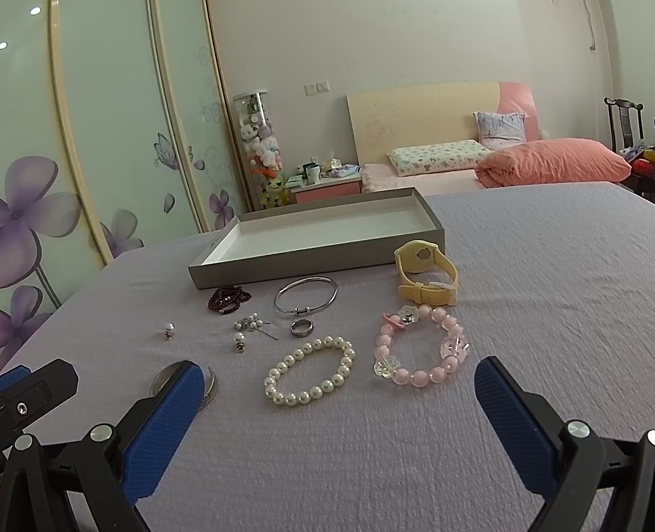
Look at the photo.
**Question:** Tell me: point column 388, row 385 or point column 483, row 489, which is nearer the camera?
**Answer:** point column 483, row 489

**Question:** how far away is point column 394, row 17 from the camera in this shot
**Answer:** 72.6 in

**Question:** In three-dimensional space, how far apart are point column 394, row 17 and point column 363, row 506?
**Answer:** 103.5 in

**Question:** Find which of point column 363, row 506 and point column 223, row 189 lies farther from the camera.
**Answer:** point column 223, row 189

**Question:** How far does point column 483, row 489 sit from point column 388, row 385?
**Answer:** 4.1 in

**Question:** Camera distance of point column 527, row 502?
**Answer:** 4.5 in

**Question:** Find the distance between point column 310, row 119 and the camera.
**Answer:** 87.6 in

